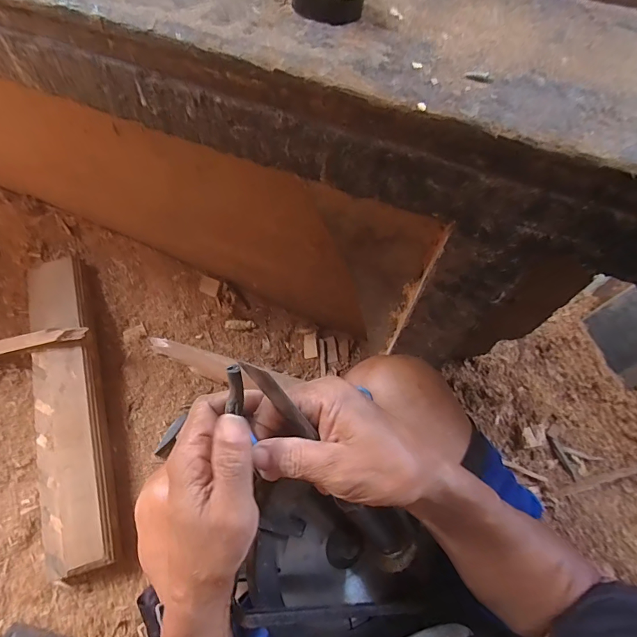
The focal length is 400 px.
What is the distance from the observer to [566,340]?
0.782 metres

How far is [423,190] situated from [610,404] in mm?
691

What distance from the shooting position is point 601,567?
0.682 meters

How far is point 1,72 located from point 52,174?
1.678 ft

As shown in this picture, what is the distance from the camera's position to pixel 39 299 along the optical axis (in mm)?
783

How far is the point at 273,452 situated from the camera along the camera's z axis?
0.866ft

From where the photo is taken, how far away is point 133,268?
86.3 cm

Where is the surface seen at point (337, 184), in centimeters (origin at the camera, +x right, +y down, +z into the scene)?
(1.3, -10.8, 33.2)

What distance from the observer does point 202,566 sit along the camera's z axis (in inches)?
9.26

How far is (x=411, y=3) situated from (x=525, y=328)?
467mm

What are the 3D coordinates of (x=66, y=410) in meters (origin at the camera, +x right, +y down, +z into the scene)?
(-0.472, 0.172, 0.689)

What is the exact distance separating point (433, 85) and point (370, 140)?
0.049m

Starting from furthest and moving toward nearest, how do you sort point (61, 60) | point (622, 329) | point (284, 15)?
point (622, 329)
point (61, 60)
point (284, 15)

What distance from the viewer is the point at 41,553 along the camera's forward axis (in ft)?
2.063

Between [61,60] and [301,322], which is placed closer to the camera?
[61,60]

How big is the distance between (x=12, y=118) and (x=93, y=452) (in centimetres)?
60.7

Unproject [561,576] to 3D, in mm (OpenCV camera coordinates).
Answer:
(185, 201, 319)

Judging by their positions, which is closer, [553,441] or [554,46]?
[554,46]

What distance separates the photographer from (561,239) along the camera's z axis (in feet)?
1.021

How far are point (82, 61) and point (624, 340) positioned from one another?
2.931 feet

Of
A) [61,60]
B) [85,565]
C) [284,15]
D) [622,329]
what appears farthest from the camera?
[622,329]

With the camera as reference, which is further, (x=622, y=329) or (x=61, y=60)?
(x=622, y=329)

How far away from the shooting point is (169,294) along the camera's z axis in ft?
2.801
